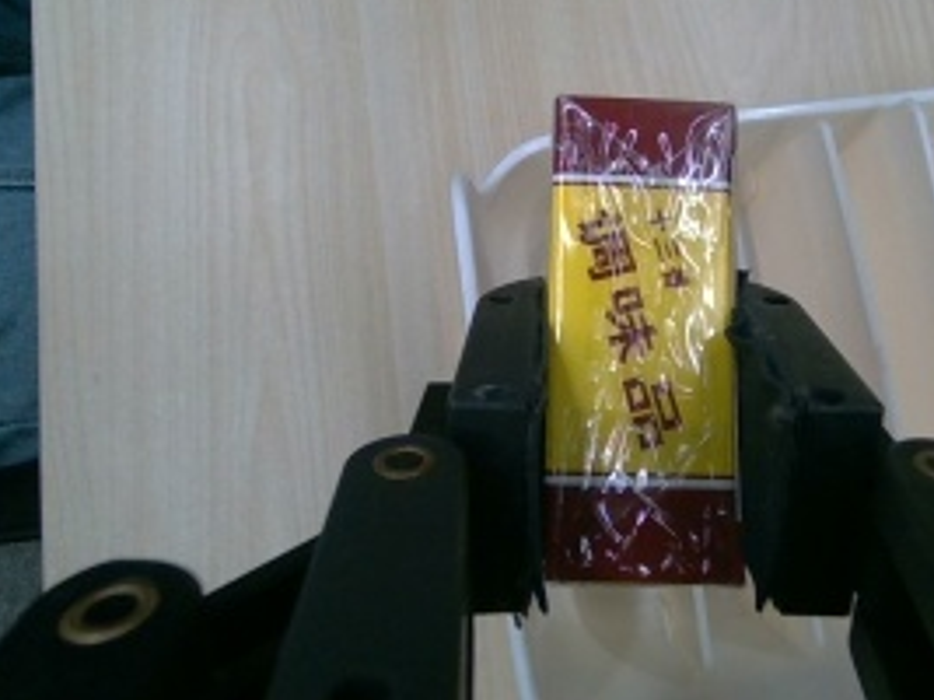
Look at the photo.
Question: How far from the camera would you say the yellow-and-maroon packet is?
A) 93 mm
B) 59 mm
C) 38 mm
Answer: A)

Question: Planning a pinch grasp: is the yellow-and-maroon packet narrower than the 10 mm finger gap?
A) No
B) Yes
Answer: A)

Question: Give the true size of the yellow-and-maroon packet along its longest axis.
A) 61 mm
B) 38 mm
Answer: A)

